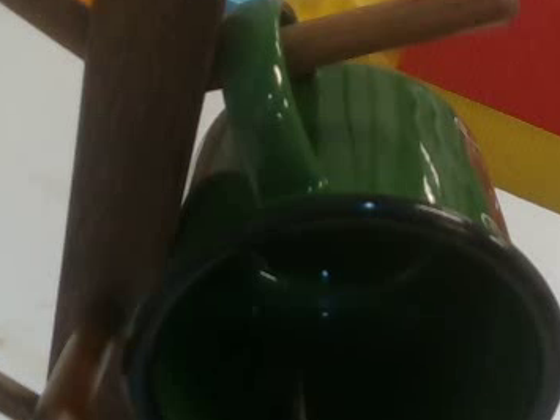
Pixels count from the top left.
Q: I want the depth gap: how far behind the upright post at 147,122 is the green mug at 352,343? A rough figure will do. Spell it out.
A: Six centimetres
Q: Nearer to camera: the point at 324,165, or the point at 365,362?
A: The point at 324,165
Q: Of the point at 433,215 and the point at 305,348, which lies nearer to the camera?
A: The point at 433,215
